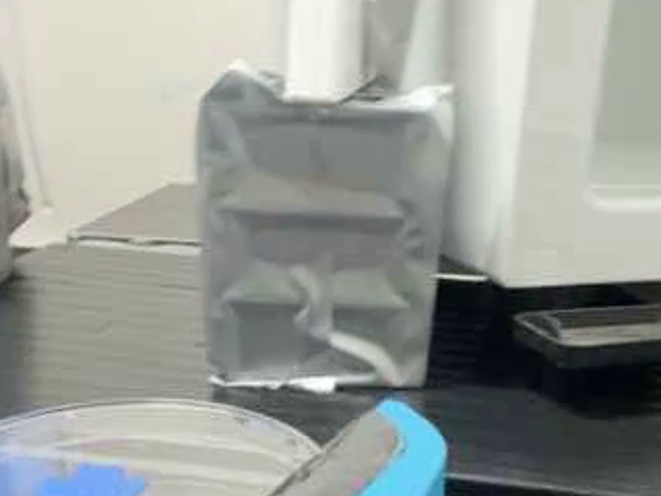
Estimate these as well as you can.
Q: Of the two, pixel (x=645, y=377) and pixel (x=540, y=455), which is closest to the camera?
A: pixel (x=540, y=455)
Q: Of the two, pixel (x=141, y=156) and pixel (x=124, y=238), which is closest to the camera?
A: pixel (x=124, y=238)
Q: Of the two, pixel (x=463, y=58) and pixel (x=162, y=242), which is closest to the camera?
A: pixel (x=463, y=58)
Q: Estimate depth: pixel (x=577, y=153). (Unit: cm) Roughly is fine.
A: 35 cm
Q: how far between pixel (x=141, y=156) and pixel (x=540, y=455)
(Unit: cm) Roughly is fine.
A: 104 cm
Q: How far is pixel (x=645, y=377) to pixel (x=124, y=238), in cm? Roughly is fine.
A: 36 cm
